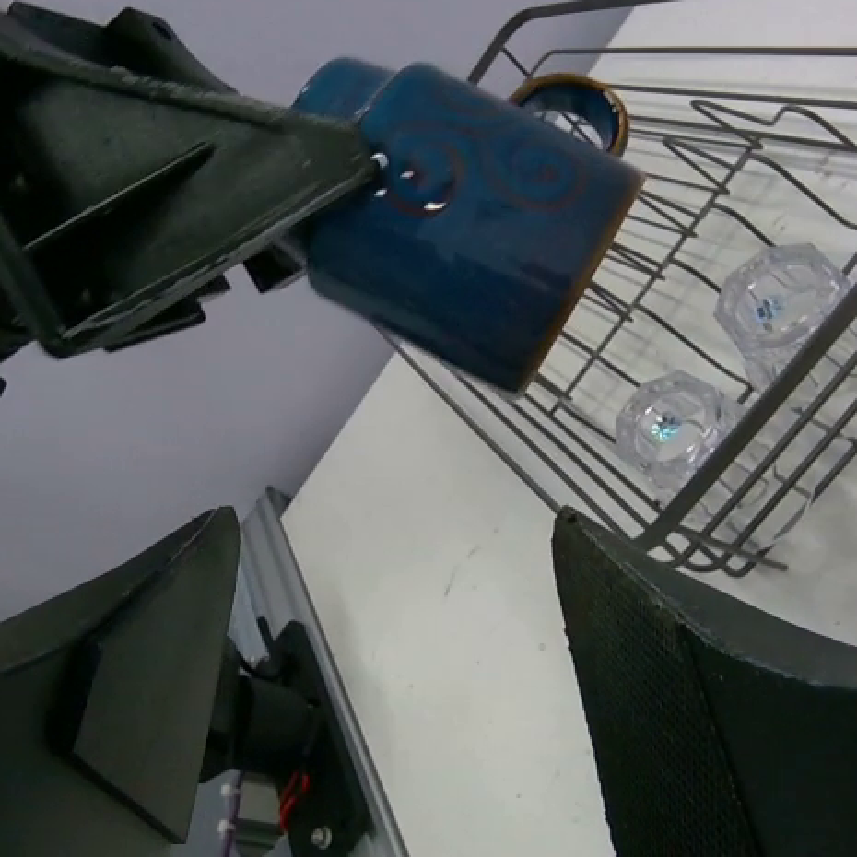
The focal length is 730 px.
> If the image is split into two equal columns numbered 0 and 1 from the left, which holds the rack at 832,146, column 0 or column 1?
column 1
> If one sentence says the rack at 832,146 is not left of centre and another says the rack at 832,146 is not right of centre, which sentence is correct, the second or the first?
the first
